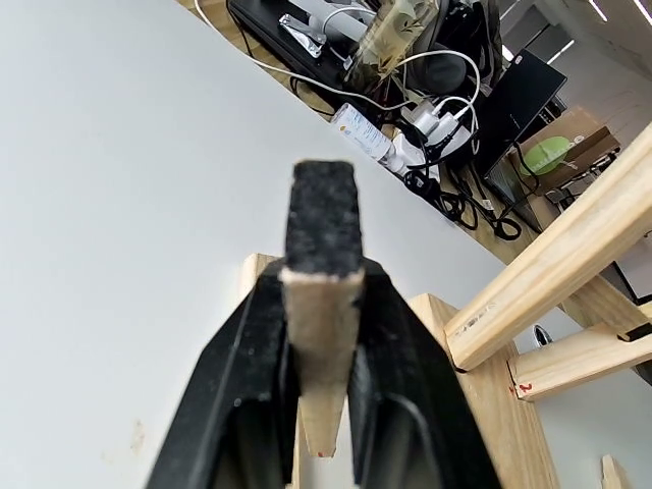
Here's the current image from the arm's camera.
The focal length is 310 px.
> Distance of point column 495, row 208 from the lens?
71.9 centimeters
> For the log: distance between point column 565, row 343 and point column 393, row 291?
30.3 centimeters
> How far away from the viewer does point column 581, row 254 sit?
18.8 centimeters
